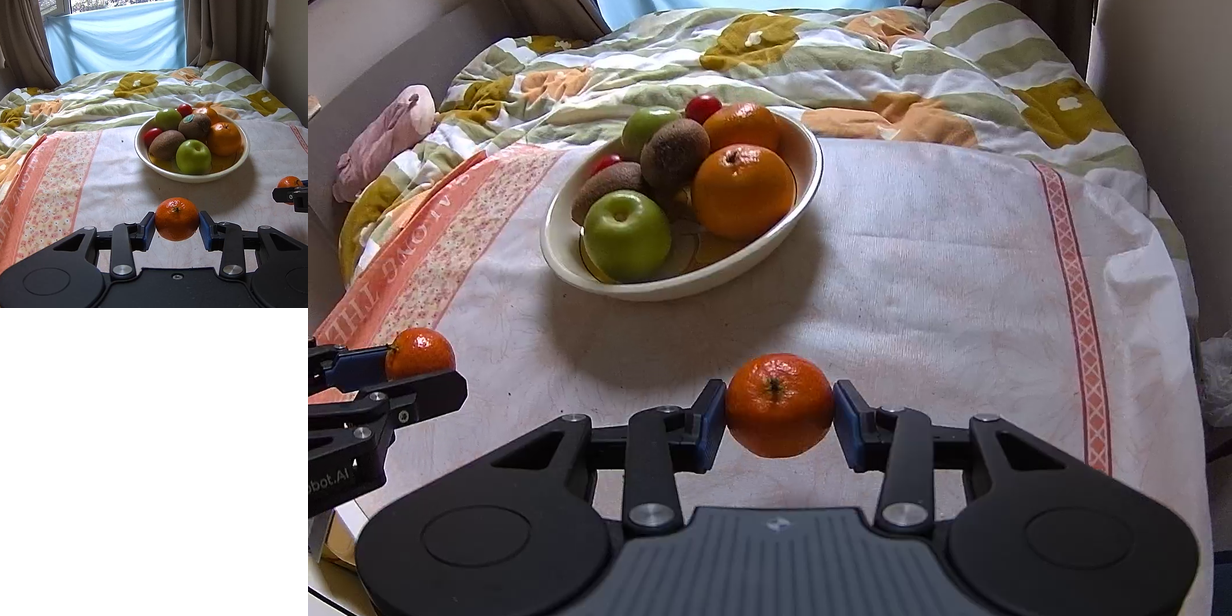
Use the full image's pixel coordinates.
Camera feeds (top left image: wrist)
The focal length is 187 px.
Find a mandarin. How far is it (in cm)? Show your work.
Position in the image: (177, 218)
Endpoints: (173, 197), (180, 241)
Apparent size = sqrt((180 - 173)**2 + (241 - 197)**2) = 45 px
Real size ~ 3.3 cm
Depth = focal length * real size / apparent size = 187 * 3.3 / 45 = 13.7 cm
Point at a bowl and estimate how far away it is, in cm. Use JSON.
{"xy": [243, 153], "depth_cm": 29.1}
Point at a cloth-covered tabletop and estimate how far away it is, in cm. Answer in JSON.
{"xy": [121, 180], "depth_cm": 29.5}
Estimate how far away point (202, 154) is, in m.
0.260
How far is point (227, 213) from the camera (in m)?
0.251
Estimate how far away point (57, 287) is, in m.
0.044
